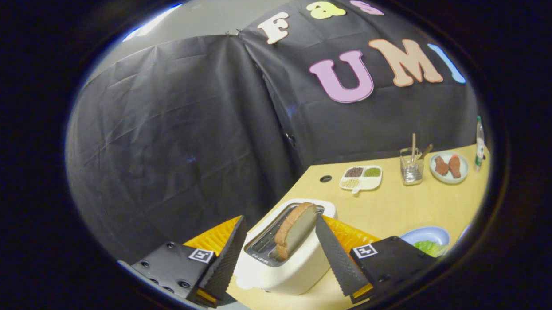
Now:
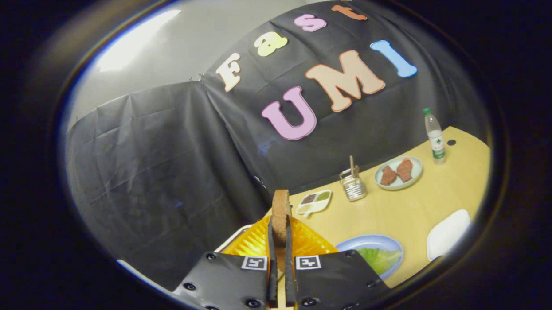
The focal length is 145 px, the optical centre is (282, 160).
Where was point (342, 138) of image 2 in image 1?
[396, 114]
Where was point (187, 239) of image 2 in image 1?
[195, 204]
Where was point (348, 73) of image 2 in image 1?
[411, 56]
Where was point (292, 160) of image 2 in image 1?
[337, 125]
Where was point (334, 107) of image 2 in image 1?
[395, 81]
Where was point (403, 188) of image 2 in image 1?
[454, 184]
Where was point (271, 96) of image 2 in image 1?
[324, 54]
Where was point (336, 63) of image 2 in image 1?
[399, 45]
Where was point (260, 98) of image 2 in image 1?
[310, 53]
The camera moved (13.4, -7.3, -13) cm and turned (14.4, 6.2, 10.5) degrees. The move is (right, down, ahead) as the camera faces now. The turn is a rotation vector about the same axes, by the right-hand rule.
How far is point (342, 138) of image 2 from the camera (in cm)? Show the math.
Match in image 1: (396, 114)
Lens distortion: too large to triangulate
Estimated depth ~ 80.6 cm
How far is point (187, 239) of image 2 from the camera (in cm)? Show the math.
Match in image 1: (195, 204)
Lens distortion: too large to triangulate
Estimated depth ~ 56.0 cm
